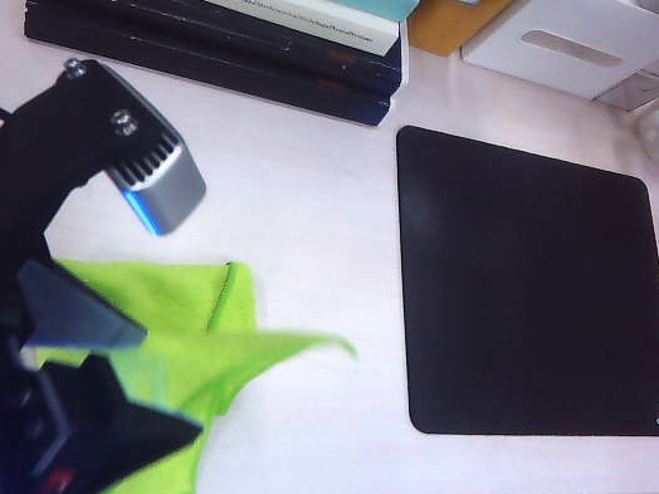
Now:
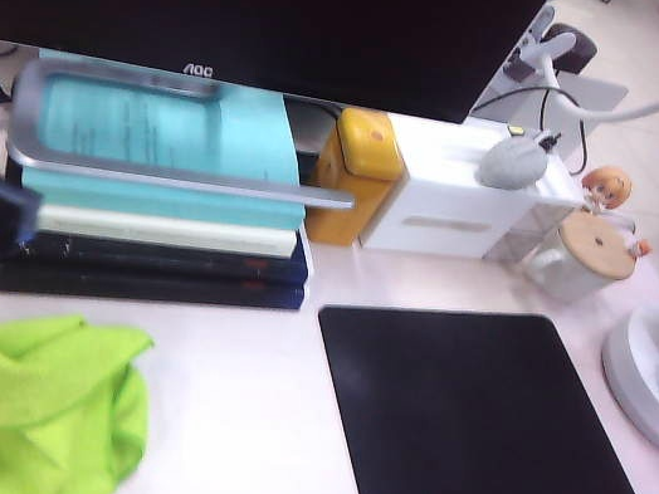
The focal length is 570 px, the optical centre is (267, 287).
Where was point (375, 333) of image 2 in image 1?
[455, 169]
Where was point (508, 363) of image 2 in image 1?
[589, 227]
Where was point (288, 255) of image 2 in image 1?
[382, 55]
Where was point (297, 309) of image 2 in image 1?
[375, 125]
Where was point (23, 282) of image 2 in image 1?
[59, 31]
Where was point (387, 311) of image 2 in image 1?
[474, 144]
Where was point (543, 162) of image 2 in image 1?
out of view
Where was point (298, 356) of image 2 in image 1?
[366, 181]
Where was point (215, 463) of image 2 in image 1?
[261, 284]
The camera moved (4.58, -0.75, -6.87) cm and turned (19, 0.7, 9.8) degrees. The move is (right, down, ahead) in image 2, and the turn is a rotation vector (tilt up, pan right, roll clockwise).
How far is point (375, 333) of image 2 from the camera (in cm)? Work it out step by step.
Match in image 1: (455, 169)
Lens distortion: small
Corrected for the turn = (455, 169) rotated by (-19, -0.7, -9.8) degrees = (437, 330)
Shift in x = 437 - 375 = 62 px
Pixels from centre = 437 - 267 = 170 px
Depth = (focal length * move right - pixels from centre * move ahead) / shift = (570 * 4.58 - 170 * (-6.87)) / 62 = (2610.6 - (-1167.9)) / 62 = 3778.5 / 62 = 60.9 cm
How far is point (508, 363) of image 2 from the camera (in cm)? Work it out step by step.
Match in image 1: (589, 227)
Lens distortion: small
Corrected for the turn = (589, 227) rotated by (-19, -0.7, -9.8) degrees = (583, 363)
Shift in x = 583 - 508 = 75 px
Pixels from centre = 583 - 267 = 316 px
Depth = (focal length * move right - pixels from centre * move ahead) / shift = (570 * 4.58 - 316 * (-6.87)) / 75 = (2610.6 - (-2170.92)) / 75 = 4781.52 / 75 = 63.8 cm
